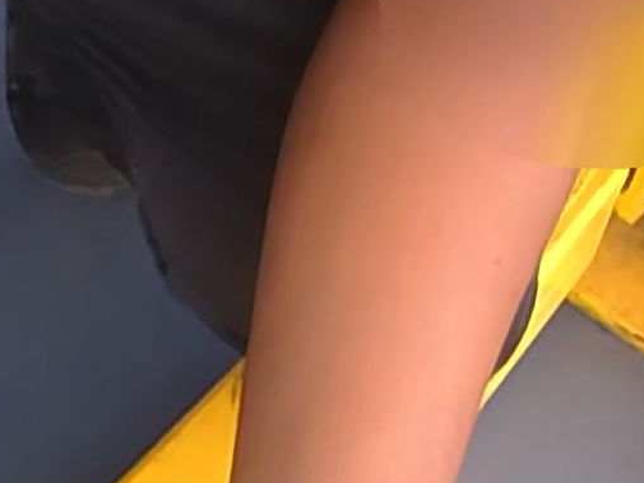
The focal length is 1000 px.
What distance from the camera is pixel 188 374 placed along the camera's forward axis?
2.248ft

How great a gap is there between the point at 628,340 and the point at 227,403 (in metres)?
0.327

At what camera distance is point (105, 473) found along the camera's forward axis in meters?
0.654

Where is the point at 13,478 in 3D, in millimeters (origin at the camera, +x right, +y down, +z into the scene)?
(-203, 157, 655)

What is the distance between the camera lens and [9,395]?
0.685 m

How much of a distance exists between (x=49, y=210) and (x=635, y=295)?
43.2 cm

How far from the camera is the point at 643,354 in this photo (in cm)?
68.4

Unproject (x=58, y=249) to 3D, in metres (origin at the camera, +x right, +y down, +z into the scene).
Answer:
(-0.192, 0.007, 0.742)

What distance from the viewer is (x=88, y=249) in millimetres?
742

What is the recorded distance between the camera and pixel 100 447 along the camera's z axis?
26.05 inches

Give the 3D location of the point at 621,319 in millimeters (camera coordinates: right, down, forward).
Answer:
(211, 55, 692)

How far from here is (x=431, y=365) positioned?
0.931 feet

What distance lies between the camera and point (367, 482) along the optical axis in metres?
0.268

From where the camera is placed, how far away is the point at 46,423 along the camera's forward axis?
676mm

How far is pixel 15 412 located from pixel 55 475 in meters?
0.056

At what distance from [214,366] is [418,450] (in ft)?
1.383

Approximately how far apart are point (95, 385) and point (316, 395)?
439mm
